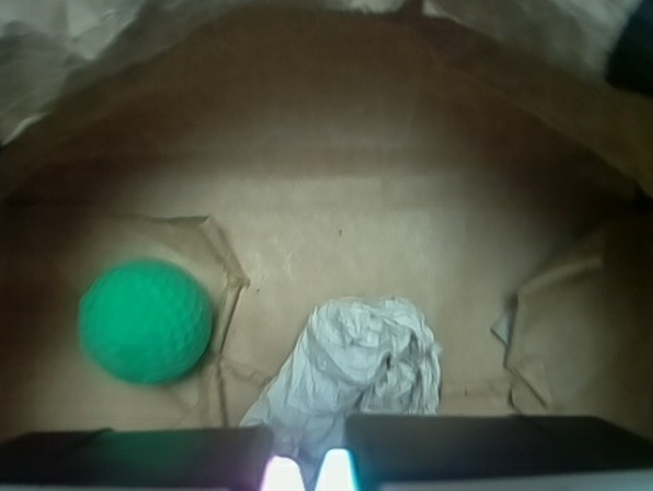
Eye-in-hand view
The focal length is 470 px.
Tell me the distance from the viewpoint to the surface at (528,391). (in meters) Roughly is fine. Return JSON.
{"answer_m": 0.17}
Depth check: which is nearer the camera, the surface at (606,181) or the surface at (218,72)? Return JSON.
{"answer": "surface at (218,72)"}
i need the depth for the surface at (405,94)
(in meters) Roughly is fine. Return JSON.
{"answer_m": 0.17}
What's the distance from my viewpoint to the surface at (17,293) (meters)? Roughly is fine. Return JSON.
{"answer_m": 0.17}
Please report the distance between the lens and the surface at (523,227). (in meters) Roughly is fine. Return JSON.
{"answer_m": 0.18}
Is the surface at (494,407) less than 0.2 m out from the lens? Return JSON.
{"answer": true}
